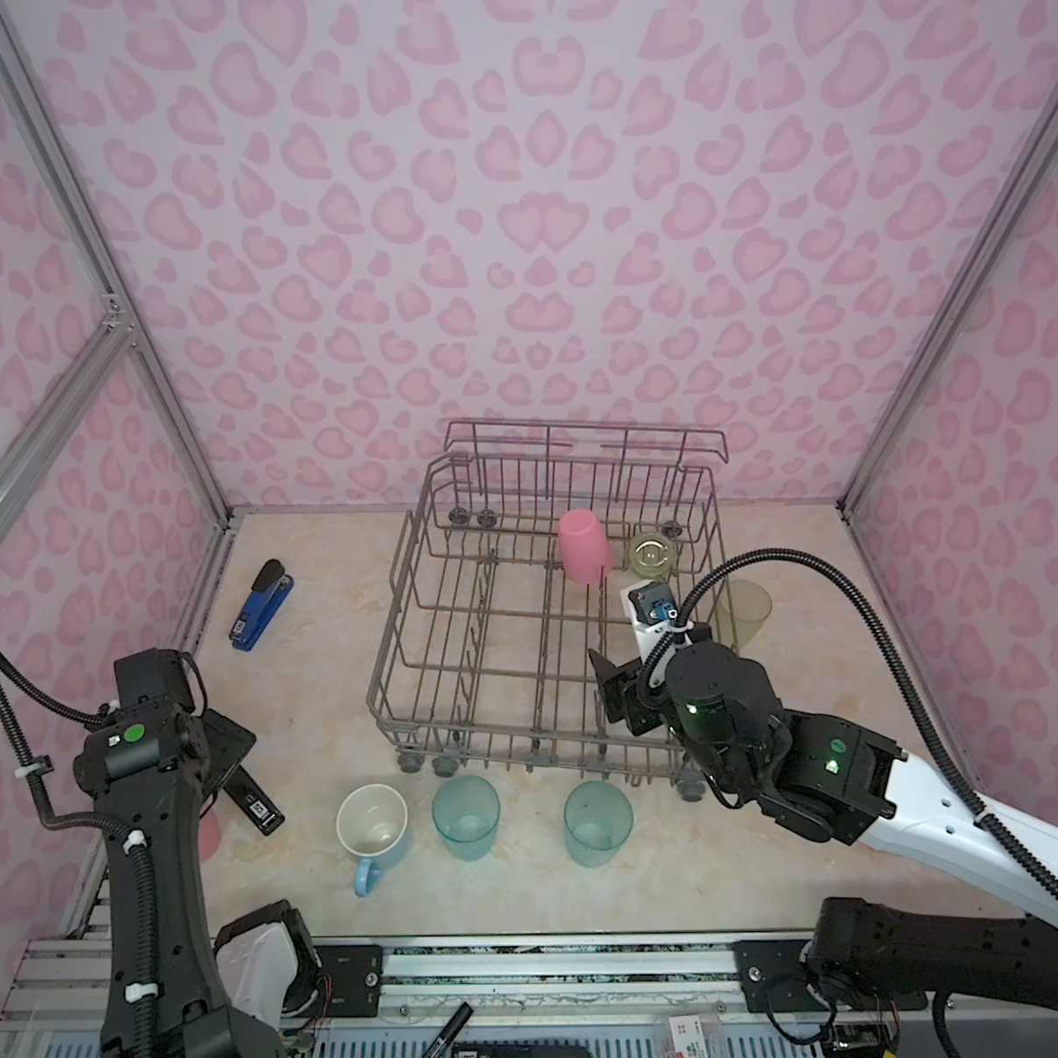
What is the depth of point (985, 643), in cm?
94.7
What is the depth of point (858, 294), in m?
0.958
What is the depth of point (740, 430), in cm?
114.1
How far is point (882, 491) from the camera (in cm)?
118.3
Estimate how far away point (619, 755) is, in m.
0.893
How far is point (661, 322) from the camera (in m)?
0.992
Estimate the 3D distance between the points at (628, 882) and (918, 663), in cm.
61.5
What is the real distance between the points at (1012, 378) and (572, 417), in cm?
61.0
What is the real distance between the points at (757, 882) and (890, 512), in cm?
69.4
